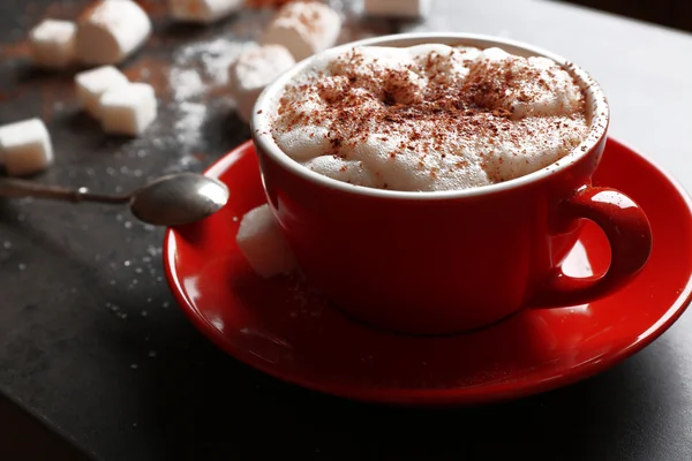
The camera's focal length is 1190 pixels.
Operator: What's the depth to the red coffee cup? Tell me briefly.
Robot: 31.5 cm from the camera.
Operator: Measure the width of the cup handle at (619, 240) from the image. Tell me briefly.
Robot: Maybe 2.6 cm.
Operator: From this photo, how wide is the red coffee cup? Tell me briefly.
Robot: About 10.2 cm, judging by the image.
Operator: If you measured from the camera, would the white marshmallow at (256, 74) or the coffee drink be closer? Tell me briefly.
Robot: That would be the coffee drink.
